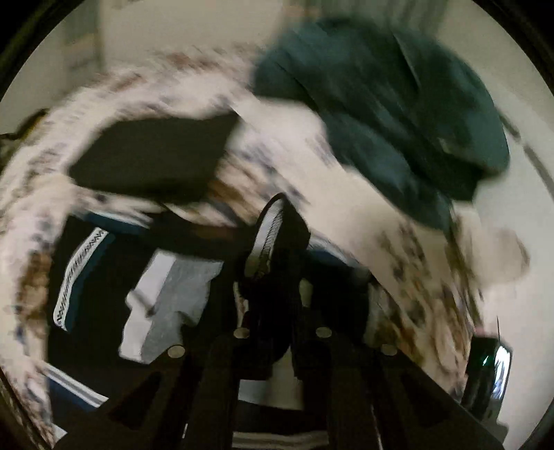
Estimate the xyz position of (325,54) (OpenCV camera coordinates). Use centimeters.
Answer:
(10.7, -39.4, 33.4)

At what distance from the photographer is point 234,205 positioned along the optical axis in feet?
0.88

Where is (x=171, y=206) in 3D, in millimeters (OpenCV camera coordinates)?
(-138, -36, 253)

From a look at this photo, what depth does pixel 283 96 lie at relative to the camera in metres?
0.43

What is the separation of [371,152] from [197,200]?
0.31 meters

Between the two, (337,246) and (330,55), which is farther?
(330,55)

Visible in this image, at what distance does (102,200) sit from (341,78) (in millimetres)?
499

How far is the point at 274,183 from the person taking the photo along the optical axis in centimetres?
29.7

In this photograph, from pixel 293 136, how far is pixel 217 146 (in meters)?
0.14

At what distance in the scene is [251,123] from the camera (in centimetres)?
36.0

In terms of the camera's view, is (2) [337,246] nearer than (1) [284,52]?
Yes

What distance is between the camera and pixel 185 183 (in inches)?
10.39

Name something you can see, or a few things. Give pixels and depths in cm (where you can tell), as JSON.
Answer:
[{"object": "lit screen", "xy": [500, 372]}, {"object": "patterned bedspread", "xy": [312, 152], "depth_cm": 34.6}]

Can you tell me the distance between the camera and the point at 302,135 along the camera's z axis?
0.36m

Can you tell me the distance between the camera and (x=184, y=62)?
508 mm

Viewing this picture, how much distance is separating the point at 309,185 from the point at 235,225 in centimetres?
12.8

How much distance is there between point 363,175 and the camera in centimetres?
34.6
